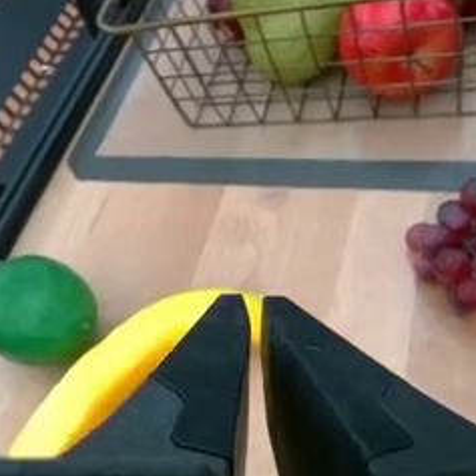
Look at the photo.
**Question:** Quick one: in the image, is the banana right of the red apple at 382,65 or left of it?
**Answer:** left

**Question:** Relative to the lime at 35,312, where is the banana at 115,366 along the camera's left/right, up/down and forward/back axes? Roughly is fine.
**Answer:** 0.05 m right, 0.03 m down, 0.01 m back

**Question:** From this view, does the red apple appear wider than 0.043 m?
**Answer:** yep

